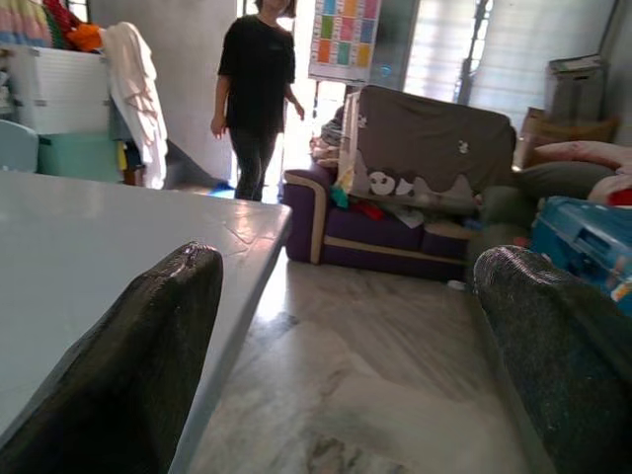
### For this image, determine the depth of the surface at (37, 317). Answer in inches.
The depth is 13.0 in.

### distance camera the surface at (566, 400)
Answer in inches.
It's about 2.8 in away.

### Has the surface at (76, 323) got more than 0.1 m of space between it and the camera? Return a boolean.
True

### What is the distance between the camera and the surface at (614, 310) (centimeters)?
The depth is 6.8 cm.

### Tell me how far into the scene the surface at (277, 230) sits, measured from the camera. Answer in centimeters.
About 57.9 cm from the camera.

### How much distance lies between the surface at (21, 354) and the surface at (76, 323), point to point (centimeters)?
I'd say 4.4 cm.

